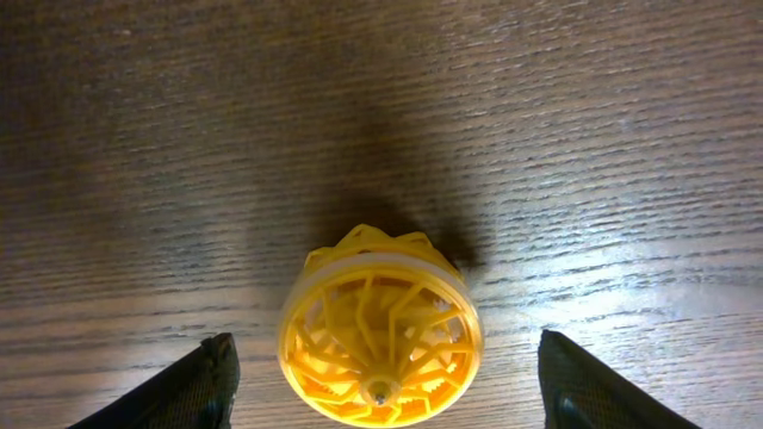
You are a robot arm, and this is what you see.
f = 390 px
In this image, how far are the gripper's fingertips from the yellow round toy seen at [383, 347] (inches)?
0.3 in
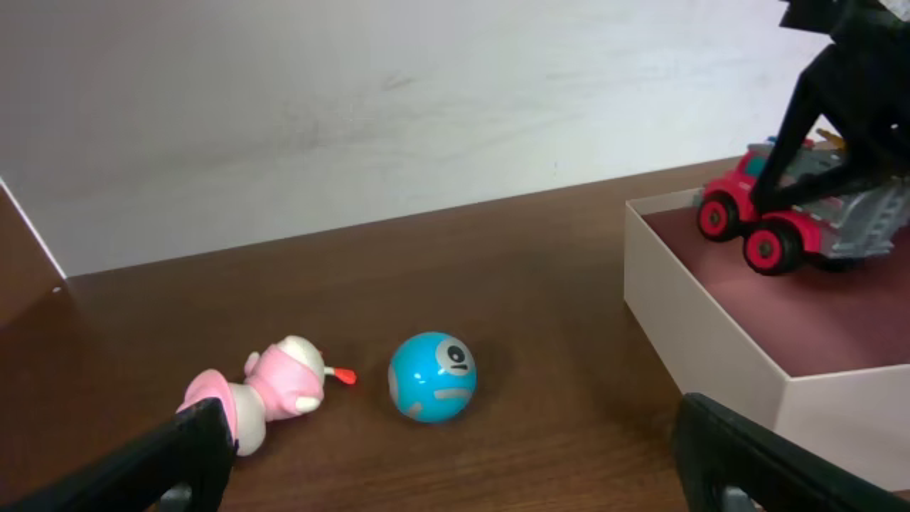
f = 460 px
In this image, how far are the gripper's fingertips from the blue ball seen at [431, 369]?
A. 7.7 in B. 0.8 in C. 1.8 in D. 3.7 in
A.
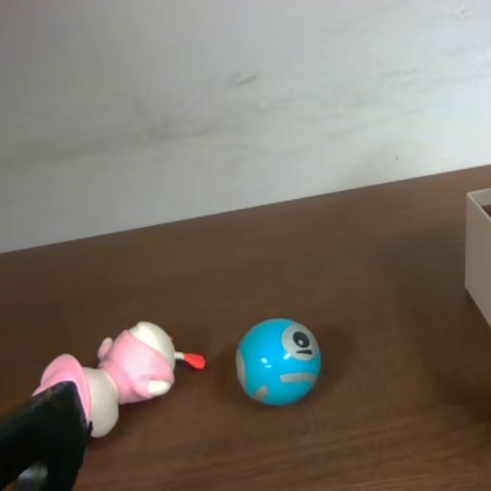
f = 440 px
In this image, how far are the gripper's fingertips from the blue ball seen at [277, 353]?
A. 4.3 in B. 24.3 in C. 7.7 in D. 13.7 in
C.
